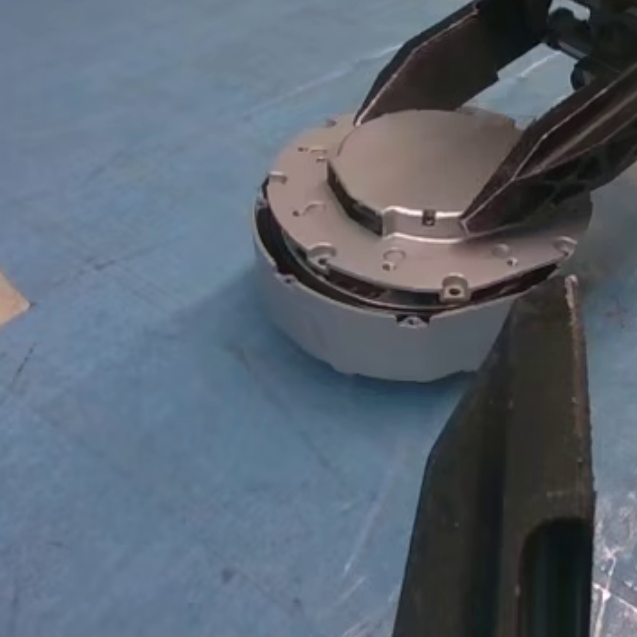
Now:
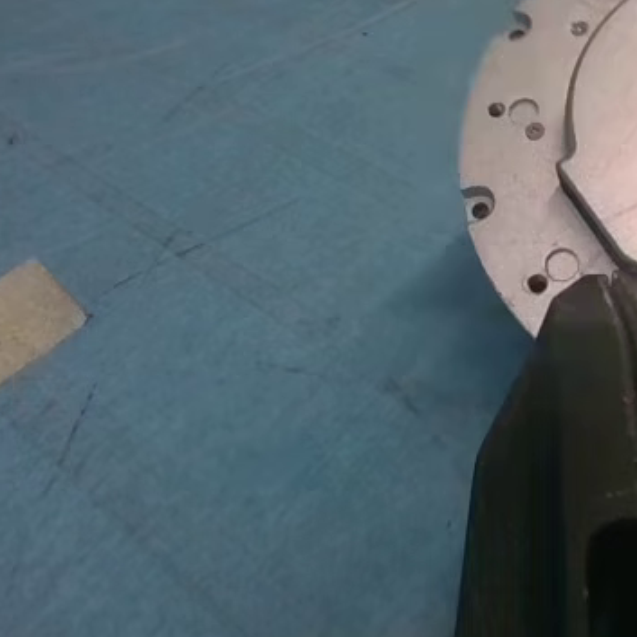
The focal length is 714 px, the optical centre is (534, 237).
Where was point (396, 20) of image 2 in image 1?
[270, 113]
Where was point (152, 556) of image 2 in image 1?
[69, 437]
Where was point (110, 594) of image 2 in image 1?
[42, 456]
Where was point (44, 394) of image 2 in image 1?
[0, 349]
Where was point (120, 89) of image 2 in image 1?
[58, 153]
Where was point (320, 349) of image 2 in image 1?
[188, 325]
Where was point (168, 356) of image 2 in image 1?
[86, 328]
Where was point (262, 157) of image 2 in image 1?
[161, 206]
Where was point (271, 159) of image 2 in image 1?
[167, 207]
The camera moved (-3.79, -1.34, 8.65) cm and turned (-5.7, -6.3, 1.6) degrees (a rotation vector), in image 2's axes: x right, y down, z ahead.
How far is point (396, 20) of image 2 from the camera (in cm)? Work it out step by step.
In image 1: (270, 113)
Lens distortion: small
With the camera's turn undone = (270, 113) rotated by (5.7, 6.3, -1.6) degrees = (347, 50)
Disparity in x = 347 - 396 = -49 px
Pixels from centre = 347 - 534 = -187 px
Depth = (focal length * move right - pixels from centre * move ahead) / disparity = (714 * (-3.79) - (-187) * 8.65) / (-49) = (-2706.06 - (-1617.55)) / (-49) = -1088.51 / (-49) = 22.2 cm
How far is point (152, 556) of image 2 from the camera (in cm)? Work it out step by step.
In image 1: (69, 437)
Lens distortion: too large to triangulate
Depth ≈ 10.7 cm
